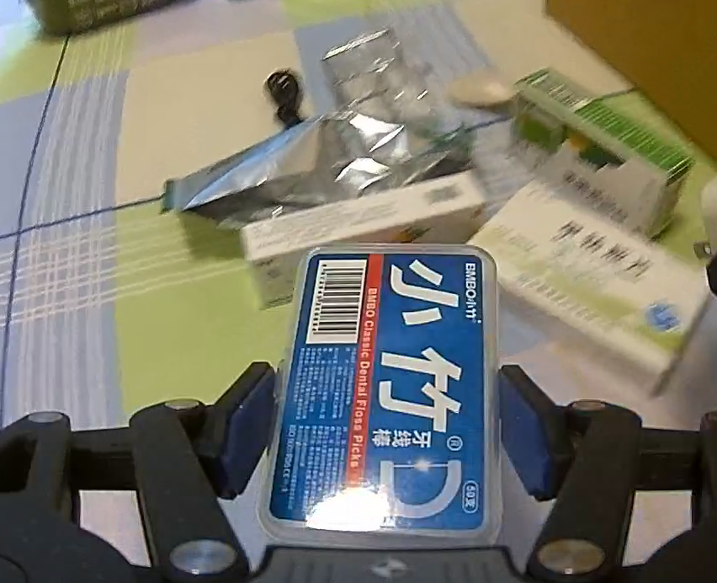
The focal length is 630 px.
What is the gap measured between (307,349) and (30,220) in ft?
1.032

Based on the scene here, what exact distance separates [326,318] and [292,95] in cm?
31.3

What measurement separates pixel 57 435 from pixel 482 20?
506 mm

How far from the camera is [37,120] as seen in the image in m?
0.448

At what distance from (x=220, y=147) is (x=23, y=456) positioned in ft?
1.151

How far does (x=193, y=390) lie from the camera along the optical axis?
0.301 metres

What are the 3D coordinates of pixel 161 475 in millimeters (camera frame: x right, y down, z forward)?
(-27, 26, 81)

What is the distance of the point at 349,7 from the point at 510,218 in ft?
0.995

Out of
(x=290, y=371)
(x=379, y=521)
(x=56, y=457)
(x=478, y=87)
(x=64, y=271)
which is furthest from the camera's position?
(x=478, y=87)

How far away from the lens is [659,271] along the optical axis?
294 millimetres

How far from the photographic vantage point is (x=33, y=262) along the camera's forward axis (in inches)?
14.13

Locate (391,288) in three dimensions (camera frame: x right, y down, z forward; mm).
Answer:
(8, -1, 162)

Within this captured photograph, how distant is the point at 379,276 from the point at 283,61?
36.1 centimetres

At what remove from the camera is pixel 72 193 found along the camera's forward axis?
0.395 metres

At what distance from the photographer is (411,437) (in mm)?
138

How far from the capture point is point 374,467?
0.443ft

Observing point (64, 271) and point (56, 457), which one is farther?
point (64, 271)

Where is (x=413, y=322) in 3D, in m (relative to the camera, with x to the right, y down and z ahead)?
(0.014, 0.008, 0.155)

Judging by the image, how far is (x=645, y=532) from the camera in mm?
239

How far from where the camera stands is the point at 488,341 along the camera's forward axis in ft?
0.491

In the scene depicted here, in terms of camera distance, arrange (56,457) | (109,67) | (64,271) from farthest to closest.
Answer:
(109,67), (64,271), (56,457)

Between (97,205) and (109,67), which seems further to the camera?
(109,67)

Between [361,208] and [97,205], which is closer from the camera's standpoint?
[361,208]
